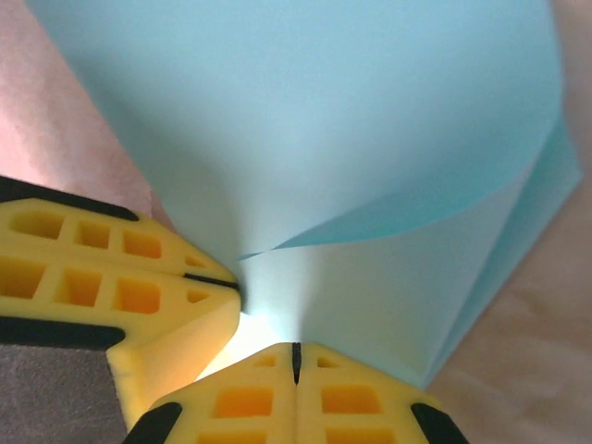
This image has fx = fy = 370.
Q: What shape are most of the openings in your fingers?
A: Most of them are roughly four-sided, like small windows.
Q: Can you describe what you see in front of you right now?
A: A light blue, paper-like sheet is folded over on itself and fills much of the view, with its lower part close to my two yellow and black gripper fingers. Behind it is a pinkish-brown, slightly wrinkled surface, and a dark grey area shows in the bottom left corner.
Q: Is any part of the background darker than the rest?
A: Yes, the bottom left corner of the background is darker.
Q: Depth reading at the sheet @ (324, 120)?
A: 6.8cm.
Q: Which of these is closer to the viewer: the spot at (223, 391) or the spot at (296, 294)?
A: The spot at (223, 391).
